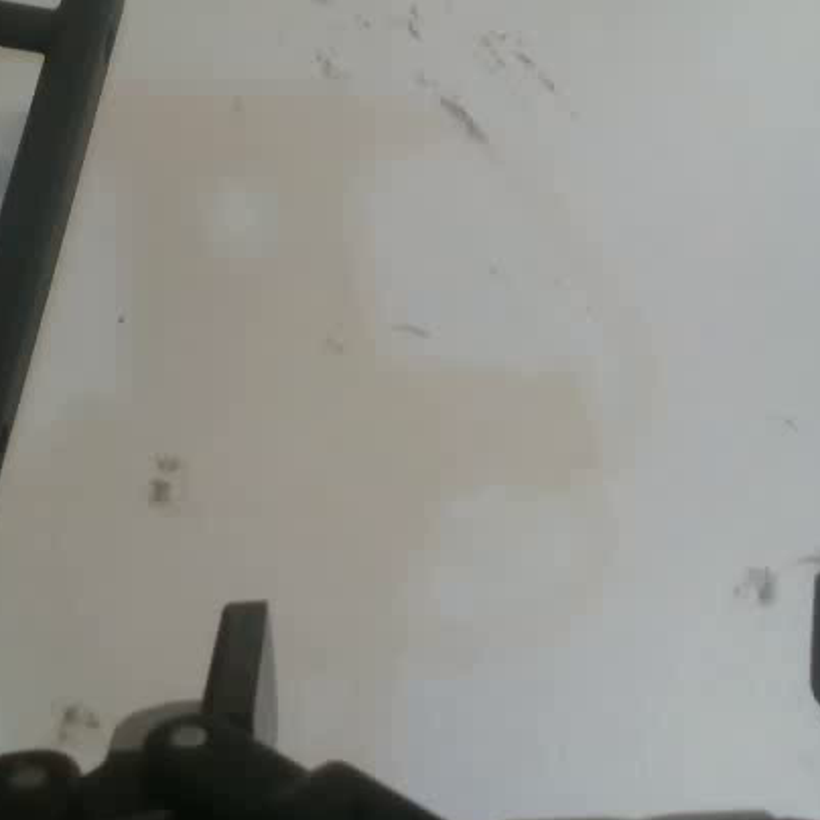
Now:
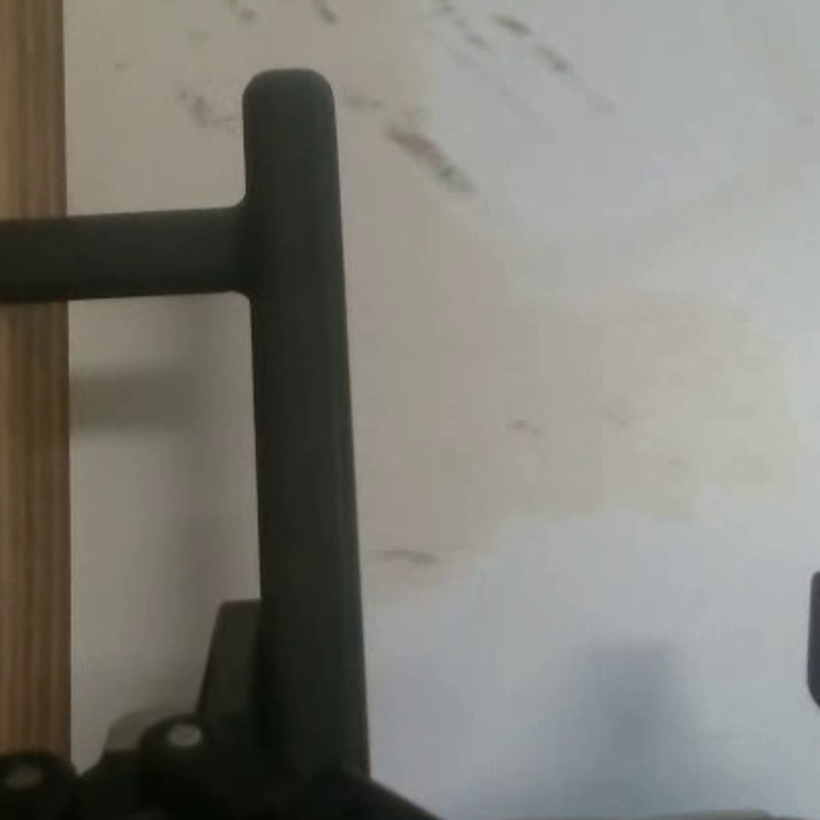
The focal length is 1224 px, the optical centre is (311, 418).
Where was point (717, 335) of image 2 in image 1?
[621, 245]
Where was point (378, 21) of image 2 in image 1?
[446, 41]
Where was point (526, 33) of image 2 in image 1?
[533, 66]
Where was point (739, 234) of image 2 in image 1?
[643, 194]
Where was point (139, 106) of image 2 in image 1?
[292, 58]
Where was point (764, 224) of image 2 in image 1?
[659, 191]
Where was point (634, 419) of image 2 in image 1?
[562, 280]
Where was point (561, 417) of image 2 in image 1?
[518, 271]
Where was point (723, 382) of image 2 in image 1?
[620, 271]
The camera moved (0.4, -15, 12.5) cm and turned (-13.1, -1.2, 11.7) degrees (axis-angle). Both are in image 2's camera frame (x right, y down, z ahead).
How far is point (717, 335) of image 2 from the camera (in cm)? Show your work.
In image 1: (621, 245)
Lens distortion: small
With the camera's turn undone = (621, 245) rotated by (13.1, 1.2, -11.7) degrees = (596, -124)
Disparity in y = -124 - 335 = -459 px
Pixels from centre = -124 - 418 = -542 px
Depth = (focal length × move down - pixels from centre × move ahead) / disparity = (1224 × (-15) - (-542) × 12.5) / (-459) = (-18360 - (-6775)) / (-459) = -11585 / (-459) = 25.2 cm
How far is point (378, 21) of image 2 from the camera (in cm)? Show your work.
In image 1: (446, 41)
Lens distortion: small
With the camera's turn undone = (446, 41) rotated by (13.1, 1.2, -11.7) degrees = (369, -320)
Disparity in y = -320 - 21 = -341 px
Pixels from centre = -320 - 418 = -738 px
Depth = (focal length × move down - pixels from centre × move ahead) / disparity = (1224 × (-15) - (-738) × 12.5) / (-341) = (-18360 - (-9225)) / (-341) = -9135 / (-341) = 26.8 cm
